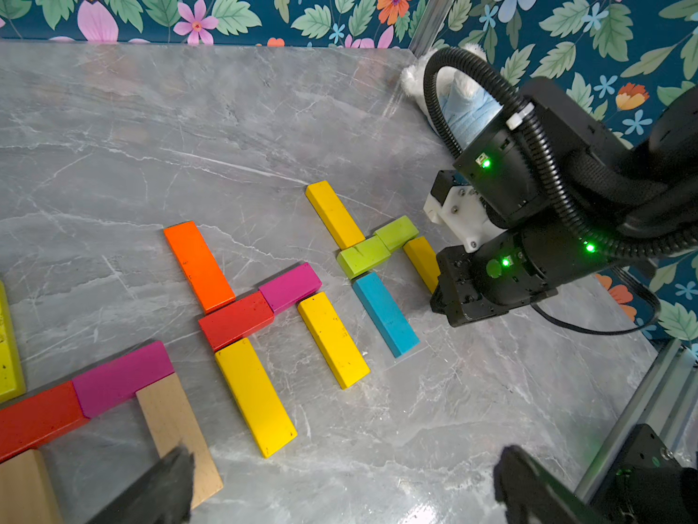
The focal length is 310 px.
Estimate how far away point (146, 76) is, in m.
0.401
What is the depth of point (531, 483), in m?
0.080
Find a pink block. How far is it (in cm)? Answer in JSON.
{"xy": [112, 382], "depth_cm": 23.4}
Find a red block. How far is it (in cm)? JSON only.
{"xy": [47, 415], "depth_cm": 21.3}
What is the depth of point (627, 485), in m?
0.332
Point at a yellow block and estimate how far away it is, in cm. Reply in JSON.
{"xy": [256, 397], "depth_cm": 26.3}
